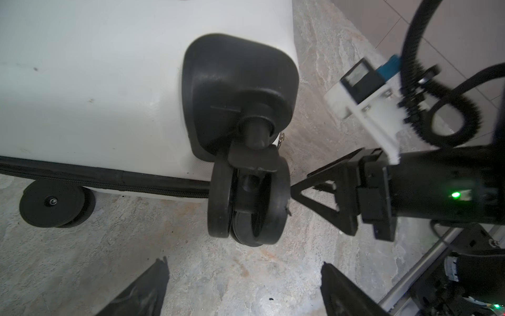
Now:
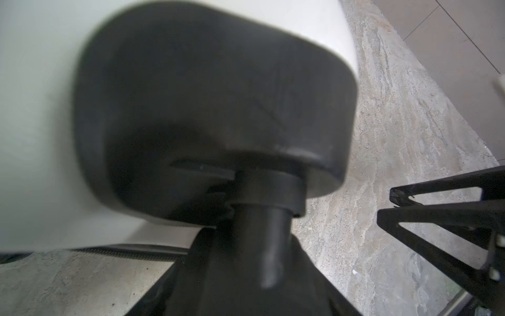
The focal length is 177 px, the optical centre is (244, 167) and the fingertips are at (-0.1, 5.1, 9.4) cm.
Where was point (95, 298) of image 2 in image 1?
[133, 254]
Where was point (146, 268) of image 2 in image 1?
[171, 231]
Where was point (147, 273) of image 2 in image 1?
[173, 235]
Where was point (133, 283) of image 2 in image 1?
[162, 243]
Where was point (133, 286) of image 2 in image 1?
[162, 245]
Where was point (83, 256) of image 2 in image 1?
[122, 223]
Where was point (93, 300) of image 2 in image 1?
[132, 256]
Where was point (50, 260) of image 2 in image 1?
[97, 226]
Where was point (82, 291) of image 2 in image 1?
[123, 249]
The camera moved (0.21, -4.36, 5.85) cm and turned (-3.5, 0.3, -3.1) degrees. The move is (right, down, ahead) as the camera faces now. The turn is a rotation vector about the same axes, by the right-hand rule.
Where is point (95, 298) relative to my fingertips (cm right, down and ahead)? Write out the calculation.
In image 1: (133, 254)
Lens distortion: small
Without the rotation = (133, 254) rotated by (3.5, -0.3, 3.1) degrees = (131, 235)
Parallax in y = 235 - 298 = -63 px
Pixels from centre = 235 - 167 = 68 px
Depth = (focal length * move down - pixels from centre * move ahead) / parallax = (177 * (-4.36) - 68 * 5.85) / (-63) = (-771.72 - 397.8) / (-63) = -1169.52 / (-63) = 18.6 cm
Right of the camera ~ -15.8 cm
Down from the camera ~ 12.9 cm
Offset = (right, down, depth) - fingertips = (-15.8, 12.9, 18.6) - (-0.1, 5.1, 9.4) = (-15.7, 7.8, 9.2) cm
If I closed now, would that point be between the fingertips? no
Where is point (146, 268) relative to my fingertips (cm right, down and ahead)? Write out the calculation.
In image 1: (171, 231)
Lens distortion: small
Without the rotation = (171, 231) rotated by (3.5, -0.3, 3.1) degrees = (168, 215)
Parallax in y = 215 - 268 = -53 px
Pixels from centre = 215 - 167 = 48 px
Depth = (focal length * move down - pixels from centre * move ahead) / parallax = (177 * (-4.36) - 48 * 5.85) / (-53) = (-771.72 - 280.8) / (-53) = -1052.52 / (-53) = 19.9 cm
Right of the camera ~ -11.1 cm
Down from the camera ~ 10.7 cm
Offset = (right, down, depth) - fingertips = (-11.1, 10.7, 19.9) - (-0.1, 5.1, 9.4) = (-11.0, 5.6, 10.5) cm
If I closed now, would that point be between the fingertips? no
